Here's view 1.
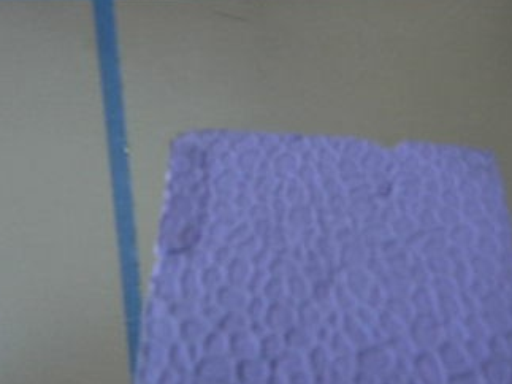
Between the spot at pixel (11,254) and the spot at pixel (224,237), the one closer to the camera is the spot at pixel (224,237).
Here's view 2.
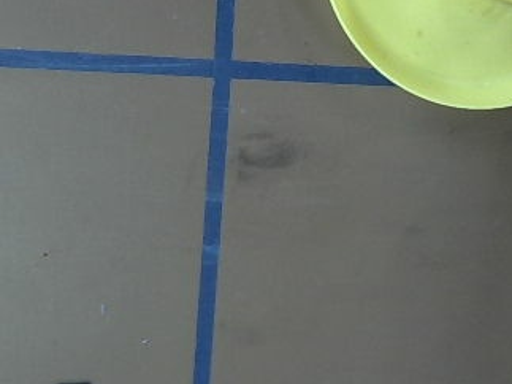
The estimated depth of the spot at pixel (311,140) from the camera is 41.5 centimetres.
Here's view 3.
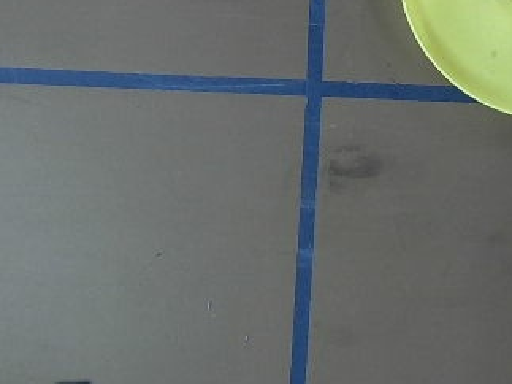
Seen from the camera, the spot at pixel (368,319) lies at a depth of 47.2 centimetres.
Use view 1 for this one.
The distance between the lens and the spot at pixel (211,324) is 10.8 centimetres.
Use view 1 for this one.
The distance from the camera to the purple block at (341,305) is 11.1 centimetres.
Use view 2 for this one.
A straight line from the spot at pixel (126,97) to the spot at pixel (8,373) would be 17.4 centimetres long.
